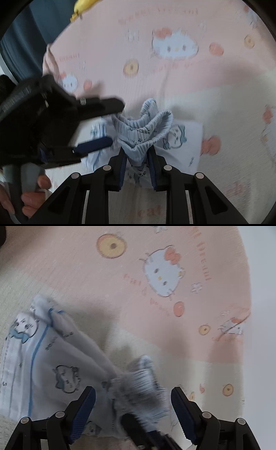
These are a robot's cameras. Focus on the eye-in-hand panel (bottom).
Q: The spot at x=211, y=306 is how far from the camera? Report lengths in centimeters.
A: About 50.7 centimeters
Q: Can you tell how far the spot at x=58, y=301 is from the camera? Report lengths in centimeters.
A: About 15.4 centimeters
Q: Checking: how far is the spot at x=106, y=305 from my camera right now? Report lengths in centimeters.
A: About 22.3 centimeters
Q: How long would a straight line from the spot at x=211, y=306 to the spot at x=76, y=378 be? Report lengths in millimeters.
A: About 578 millimeters
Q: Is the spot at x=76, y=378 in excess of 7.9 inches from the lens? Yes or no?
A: No
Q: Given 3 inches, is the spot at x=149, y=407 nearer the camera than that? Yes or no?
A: No
